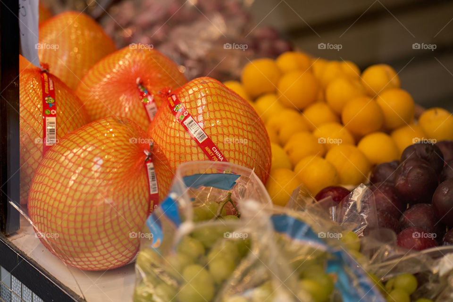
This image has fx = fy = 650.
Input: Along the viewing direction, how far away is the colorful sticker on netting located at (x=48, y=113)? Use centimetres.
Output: 73.6 cm.
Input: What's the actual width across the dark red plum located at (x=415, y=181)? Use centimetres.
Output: 5.1 cm.
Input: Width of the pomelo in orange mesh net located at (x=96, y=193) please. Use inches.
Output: 6.1 in.
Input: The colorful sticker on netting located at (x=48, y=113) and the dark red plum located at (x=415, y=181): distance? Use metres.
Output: 0.417 m.
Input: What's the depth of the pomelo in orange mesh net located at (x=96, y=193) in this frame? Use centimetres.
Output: 63.6 cm.
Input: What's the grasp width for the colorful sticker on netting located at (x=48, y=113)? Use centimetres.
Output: 1.5 cm.
